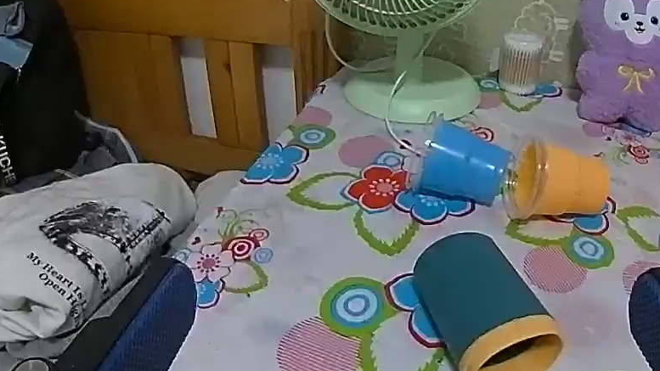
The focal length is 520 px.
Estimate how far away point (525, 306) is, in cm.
29.6
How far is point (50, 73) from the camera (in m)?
0.74
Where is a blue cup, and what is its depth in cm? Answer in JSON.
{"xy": [460, 171], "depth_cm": 45.8}
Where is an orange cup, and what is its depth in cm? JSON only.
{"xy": [558, 181], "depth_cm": 42.8}
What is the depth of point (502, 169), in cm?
45.7
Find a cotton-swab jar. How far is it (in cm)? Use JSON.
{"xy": [521, 64], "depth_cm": 68.6}
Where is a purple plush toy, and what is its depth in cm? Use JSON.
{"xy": [634, 43], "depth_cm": 59.0}
